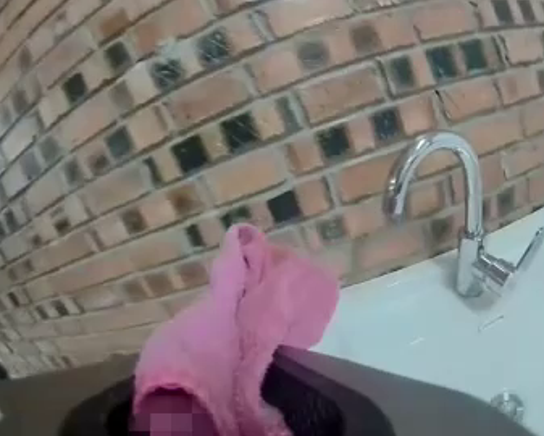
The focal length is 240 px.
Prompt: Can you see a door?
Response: No.

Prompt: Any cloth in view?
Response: Yes.

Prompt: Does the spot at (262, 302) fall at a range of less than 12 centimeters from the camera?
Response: Yes.

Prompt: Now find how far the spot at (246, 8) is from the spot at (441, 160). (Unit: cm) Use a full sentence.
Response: The spot at (246, 8) lies at a distance from the spot at (441, 160) of about 34.3 centimeters.

